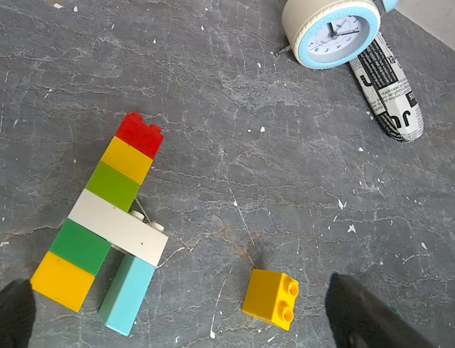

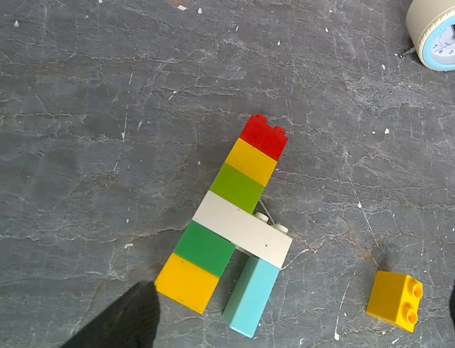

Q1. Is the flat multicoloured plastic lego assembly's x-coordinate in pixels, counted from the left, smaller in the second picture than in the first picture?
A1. no

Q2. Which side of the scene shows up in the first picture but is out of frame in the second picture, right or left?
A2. right

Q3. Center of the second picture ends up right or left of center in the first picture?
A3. left

